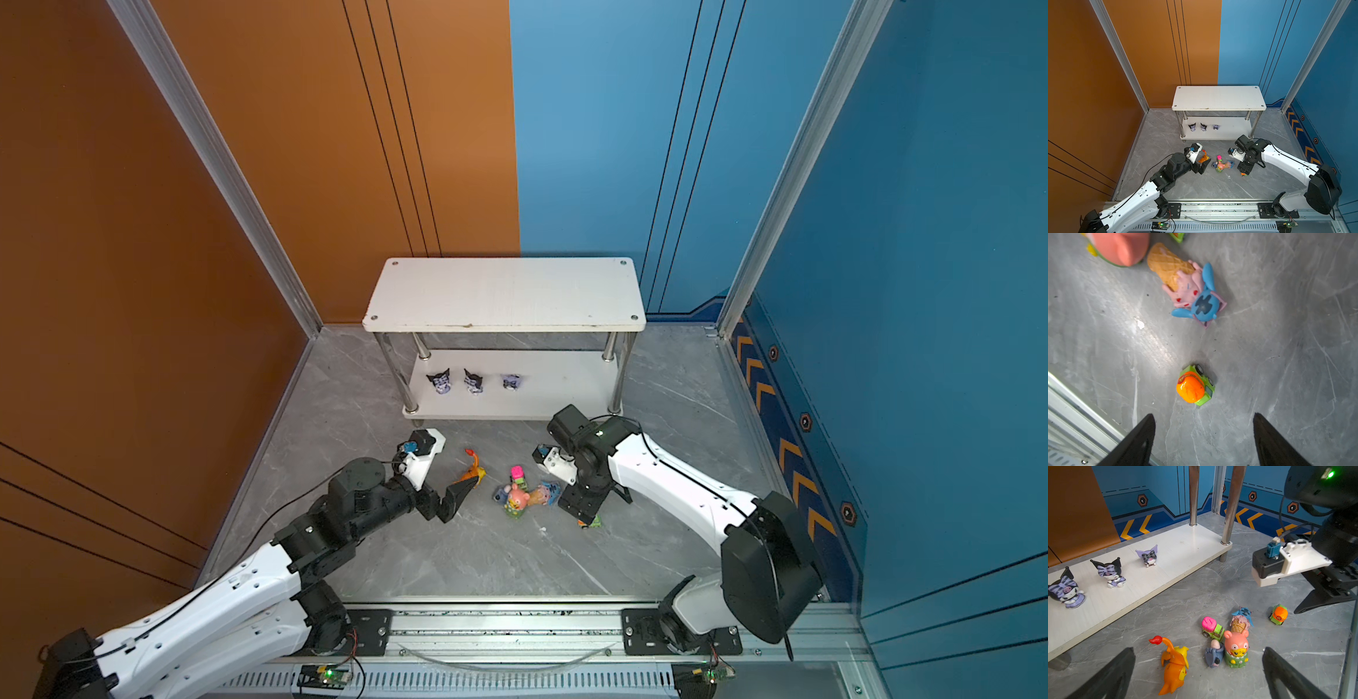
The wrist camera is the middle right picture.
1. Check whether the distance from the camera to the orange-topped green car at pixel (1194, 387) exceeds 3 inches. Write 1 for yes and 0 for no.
1
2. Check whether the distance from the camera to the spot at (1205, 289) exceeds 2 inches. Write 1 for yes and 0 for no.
1
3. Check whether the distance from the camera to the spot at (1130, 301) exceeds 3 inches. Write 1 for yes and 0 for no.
1
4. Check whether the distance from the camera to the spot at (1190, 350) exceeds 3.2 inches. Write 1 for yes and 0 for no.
1
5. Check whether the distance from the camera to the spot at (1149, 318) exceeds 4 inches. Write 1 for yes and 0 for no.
1
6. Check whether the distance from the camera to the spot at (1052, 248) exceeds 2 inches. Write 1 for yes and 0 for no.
1
